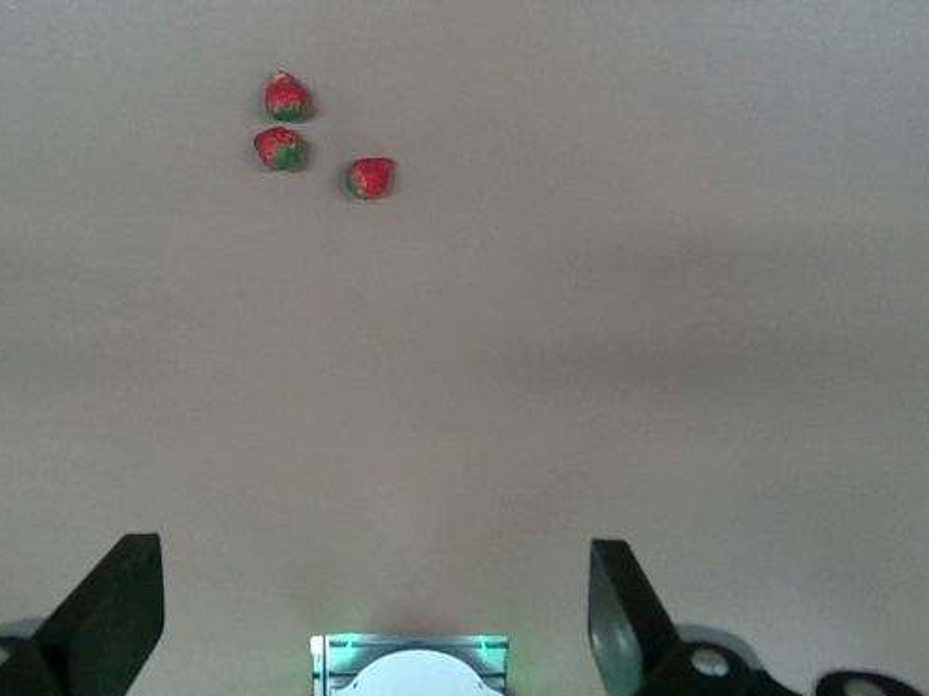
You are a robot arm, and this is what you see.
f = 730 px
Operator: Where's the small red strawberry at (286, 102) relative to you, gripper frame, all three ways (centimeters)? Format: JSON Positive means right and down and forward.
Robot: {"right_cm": -9.4, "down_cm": -15.4, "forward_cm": 40.1}
